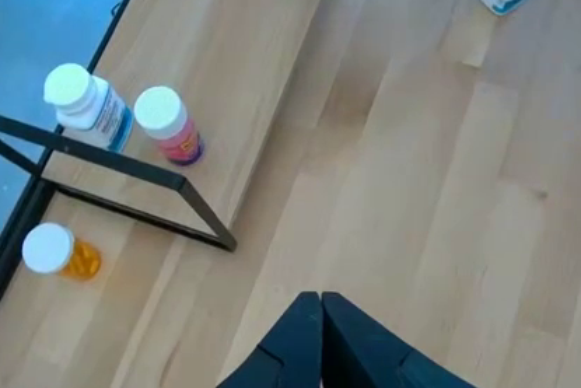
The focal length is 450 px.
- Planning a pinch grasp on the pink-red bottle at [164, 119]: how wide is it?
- Approximately 0.034 m.
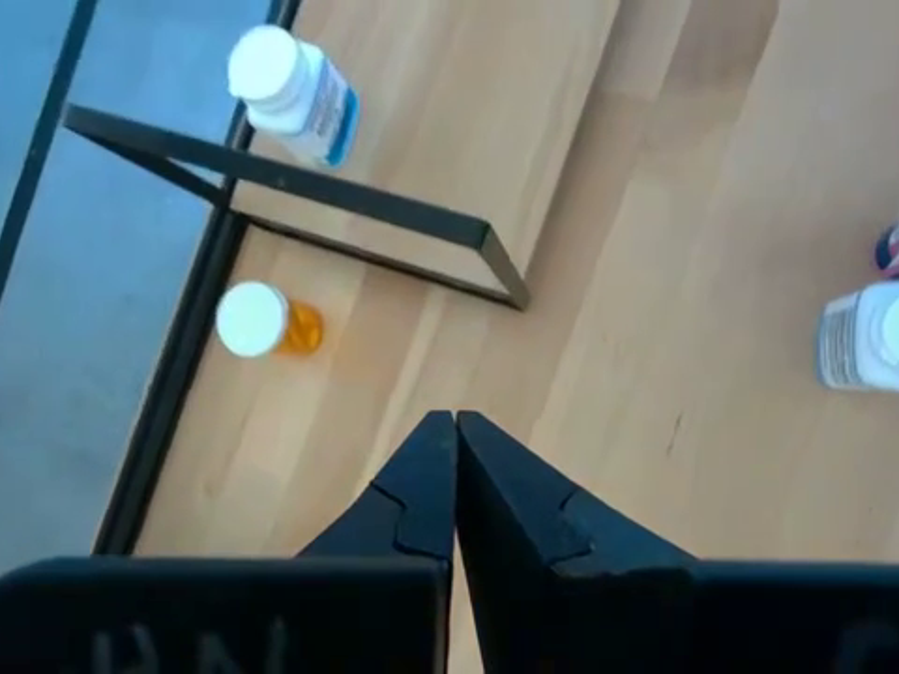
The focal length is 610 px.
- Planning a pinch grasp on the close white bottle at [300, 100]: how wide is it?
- Approximately 0.049 m.
